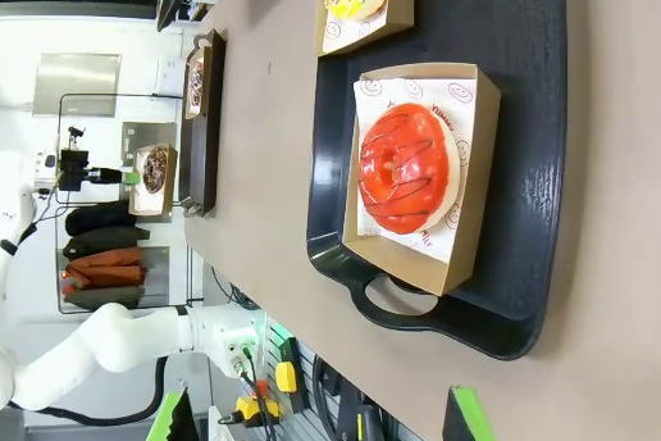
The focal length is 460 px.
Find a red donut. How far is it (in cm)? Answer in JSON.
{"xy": [408, 160], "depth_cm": 30.0}
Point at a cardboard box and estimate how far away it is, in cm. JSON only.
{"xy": [428, 273], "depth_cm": 31.5}
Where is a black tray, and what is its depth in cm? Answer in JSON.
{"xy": [491, 10], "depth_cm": 26.5}
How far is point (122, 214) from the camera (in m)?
4.17
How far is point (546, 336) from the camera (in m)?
0.26
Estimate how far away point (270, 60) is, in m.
0.63
